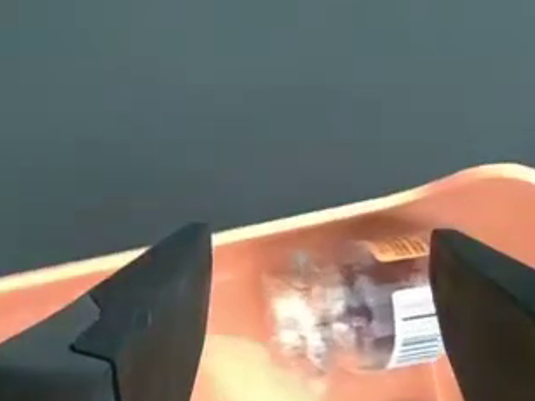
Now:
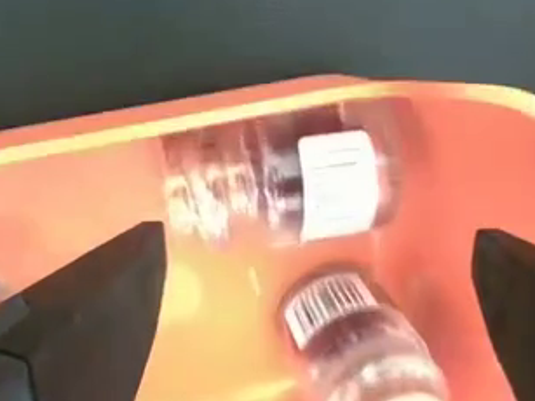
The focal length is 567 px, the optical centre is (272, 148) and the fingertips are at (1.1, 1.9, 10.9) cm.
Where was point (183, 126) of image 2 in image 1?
[277, 229]
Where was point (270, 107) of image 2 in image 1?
[345, 212]
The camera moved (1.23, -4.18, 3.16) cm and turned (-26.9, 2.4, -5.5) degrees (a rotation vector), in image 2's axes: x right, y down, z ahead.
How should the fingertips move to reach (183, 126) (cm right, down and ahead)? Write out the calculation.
In image 1: (277, 229)
Lens distortion: small
Without the rotation = (277, 229) rotated by (26.9, -2.4, 5.5) degrees = (258, -45)
Parallax in y = -45 − 126 = -171 px
Pixels from centre = -45 − 148 = -193 px
Depth = (focal length × move down − pixels from centre × move ahead) / parallax = (567 × (-4.18) − (-193) × 3.16) / (-171) = (-2370.06 − (-609.88)) / (-171) = -1760.18 / (-171) = 10.3 cm
Right of the camera = (x − centre x) × depth / focal length = (183 − 272) × 10.3 / 567 = -1.6 cm
Down from the camera = (y − centre y) × depth / focal length = (126 − 148) × 10.3 / 567 = -0.4 cm
Offset = (right, down, depth) − fingertips = (-1.6, -0.4, 10.3) − (1.1, 1.9, 10.9) = (-2.7, -2.3, -0.6) cm
Between the fingers? no
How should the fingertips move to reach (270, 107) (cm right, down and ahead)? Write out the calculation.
In image 1: (345, 212)
Lens distortion: small
Without the rotation = (345, 212) rotated by (26.9, -2.4, 5.5) degrees = (331, -57)
Parallax in y = -57 − 107 = -164 px
Pixels from centre = -57 − 148 = -205 px
Depth = (focal length × move down − pixels from centre × move ahead) / parallax = (567 × (-4.18) − (-205) × 3.16) / (-164) = (-2370.06 − (-647.8)) / (-164) = -1722.26 / (-164) = 10.5 cm
Right of the camera = (x − centre x) × depth / focal length = (270 − 272) × 10.5 / 567 = 0.0 cm
Down from the camera = (y − centre y) × depth / focal length = (107 − 148) × 10.5 / 567 = -0.8 cm
Offset = (right, down, depth) − fingertips = (0.0, -0.8, 10.5) − (1.1, 1.9, 10.9) = (-1.1, -2.7, -0.4) cm
Between the fingers? no
